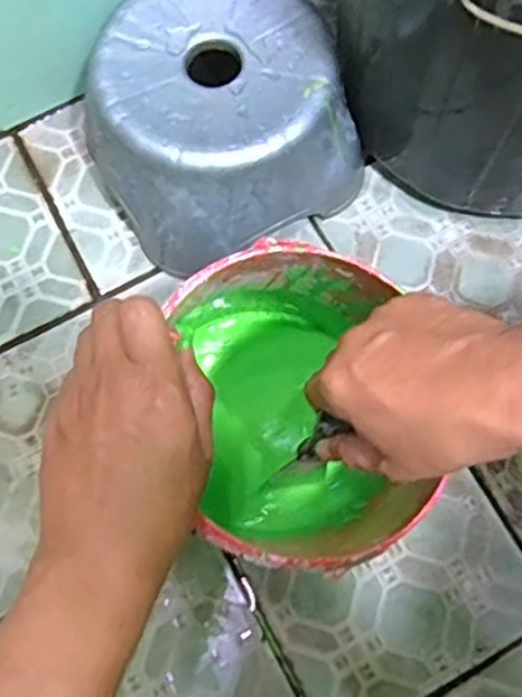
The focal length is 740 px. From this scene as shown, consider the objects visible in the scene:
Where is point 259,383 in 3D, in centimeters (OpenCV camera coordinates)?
(-0.1, 2.7, 57.0)

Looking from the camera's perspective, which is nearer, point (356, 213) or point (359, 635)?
point (359, 635)

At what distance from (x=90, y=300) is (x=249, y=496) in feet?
0.75

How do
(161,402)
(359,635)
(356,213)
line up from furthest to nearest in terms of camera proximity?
(356,213) → (359,635) → (161,402)

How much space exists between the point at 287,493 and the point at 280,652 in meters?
0.13

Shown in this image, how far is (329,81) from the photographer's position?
1.829 feet

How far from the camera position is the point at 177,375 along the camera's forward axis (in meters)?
0.34

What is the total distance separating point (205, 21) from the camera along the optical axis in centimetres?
57.9

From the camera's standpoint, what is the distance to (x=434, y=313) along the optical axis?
357mm

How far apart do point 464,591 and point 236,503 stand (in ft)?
0.61

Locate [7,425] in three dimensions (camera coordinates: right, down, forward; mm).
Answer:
(-210, 63, 613)

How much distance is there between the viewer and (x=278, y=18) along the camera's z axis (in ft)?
1.88

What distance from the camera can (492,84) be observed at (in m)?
0.49

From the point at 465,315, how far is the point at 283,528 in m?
0.24

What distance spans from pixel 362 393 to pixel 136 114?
0.32 metres

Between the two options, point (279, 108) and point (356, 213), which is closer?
point (279, 108)

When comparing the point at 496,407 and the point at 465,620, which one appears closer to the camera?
the point at 496,407

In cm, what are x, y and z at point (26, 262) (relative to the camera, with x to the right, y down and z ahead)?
(-21.0, -7.7, 65.7)

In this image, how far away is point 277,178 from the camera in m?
0.56

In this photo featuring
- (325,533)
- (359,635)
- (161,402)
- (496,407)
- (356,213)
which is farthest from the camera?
(356,213)

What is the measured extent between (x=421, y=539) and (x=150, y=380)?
32.9cm

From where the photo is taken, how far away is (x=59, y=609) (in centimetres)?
30.3

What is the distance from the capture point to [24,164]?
691 millimetres
